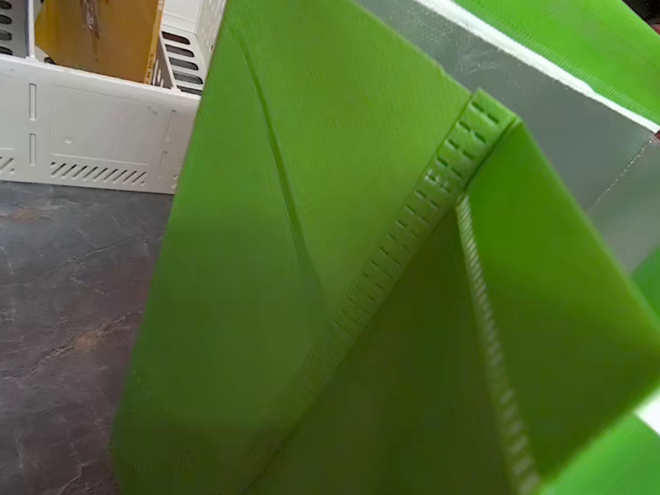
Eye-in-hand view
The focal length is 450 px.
Q1. In terms of depth, which comes first from the camera: the spot at (16,46) or the spot at (294,7)?
A1. spot at (294,7)

Q2. Give a pixel on a green bag, and its distance along the optical axis in centimetres.
A2. (372,289), 11.0 centimeters

Q3. Based on this photo, what's the distance between the spot at (103,234) and the spot at (403,102) (centimetres)? Just the number.
A3. 30.8

